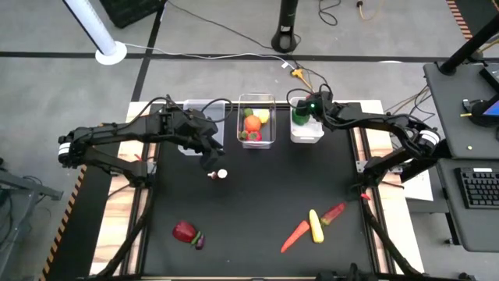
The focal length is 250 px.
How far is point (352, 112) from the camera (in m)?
0.816
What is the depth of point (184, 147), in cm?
75.3
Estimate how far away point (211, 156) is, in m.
0.724
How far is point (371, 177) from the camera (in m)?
0.914
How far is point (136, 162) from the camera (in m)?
0.903
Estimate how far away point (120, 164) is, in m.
0.842
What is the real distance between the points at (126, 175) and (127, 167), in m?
0.035
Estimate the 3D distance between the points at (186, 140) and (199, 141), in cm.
4.1
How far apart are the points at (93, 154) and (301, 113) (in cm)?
73.6
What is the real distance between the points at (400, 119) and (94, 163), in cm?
91.6
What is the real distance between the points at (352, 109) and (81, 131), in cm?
80.5
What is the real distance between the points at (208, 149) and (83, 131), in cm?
33.1
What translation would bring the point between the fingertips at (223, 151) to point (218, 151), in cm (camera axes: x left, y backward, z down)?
1.1, 4.4, 0.1
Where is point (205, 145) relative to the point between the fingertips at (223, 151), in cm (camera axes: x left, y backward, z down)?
4.7, 8.1, -2.0
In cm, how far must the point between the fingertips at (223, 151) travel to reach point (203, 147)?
9.9
